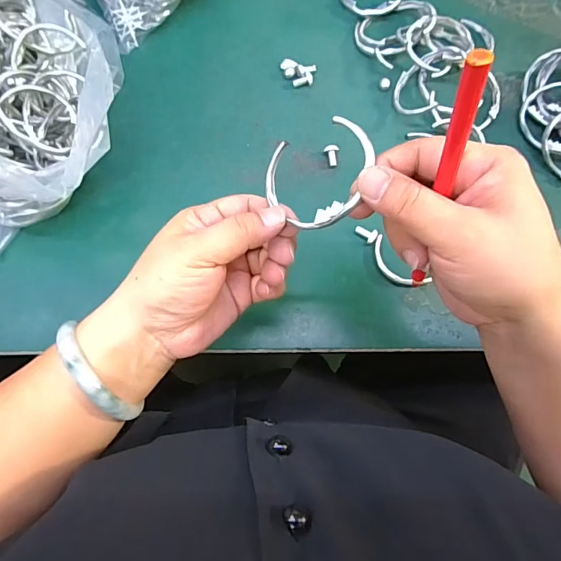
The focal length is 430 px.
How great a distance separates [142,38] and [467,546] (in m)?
0.448

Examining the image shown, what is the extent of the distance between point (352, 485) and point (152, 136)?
0.318 meters

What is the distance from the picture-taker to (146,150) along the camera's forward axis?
0.371 m

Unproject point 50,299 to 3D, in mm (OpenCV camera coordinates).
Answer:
(-181, 14, 336)

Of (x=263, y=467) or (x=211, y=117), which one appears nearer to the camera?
(x=263, y=467)

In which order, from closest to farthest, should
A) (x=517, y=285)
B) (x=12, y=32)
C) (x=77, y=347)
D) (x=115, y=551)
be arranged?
1. (x=115, y=551)
2. (x=517, y=285)
3. (x=77, y=347)
4. (x=12, y=32)

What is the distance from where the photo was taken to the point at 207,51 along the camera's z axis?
39.4 centimetres

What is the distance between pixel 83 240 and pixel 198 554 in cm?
26.6

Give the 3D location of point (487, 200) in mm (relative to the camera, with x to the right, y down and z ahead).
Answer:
(94, -37, 196)

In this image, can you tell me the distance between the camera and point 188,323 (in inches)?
9.36

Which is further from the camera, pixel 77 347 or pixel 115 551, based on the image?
pixel 77 347

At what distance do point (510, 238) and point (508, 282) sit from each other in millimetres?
19

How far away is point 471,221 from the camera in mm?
188

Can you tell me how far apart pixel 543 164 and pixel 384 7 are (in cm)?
20.2

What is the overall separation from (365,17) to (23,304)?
15.49 inches

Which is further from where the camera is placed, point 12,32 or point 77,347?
point 12,32

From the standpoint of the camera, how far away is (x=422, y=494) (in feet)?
0.625

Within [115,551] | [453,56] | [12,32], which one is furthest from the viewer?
[453,56]

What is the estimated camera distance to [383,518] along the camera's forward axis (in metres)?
0.178

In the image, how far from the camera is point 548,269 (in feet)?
0.635

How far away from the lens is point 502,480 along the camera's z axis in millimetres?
216

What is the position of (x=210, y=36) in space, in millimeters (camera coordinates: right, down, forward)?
(-66, -231, 399)

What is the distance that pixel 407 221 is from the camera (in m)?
0.198
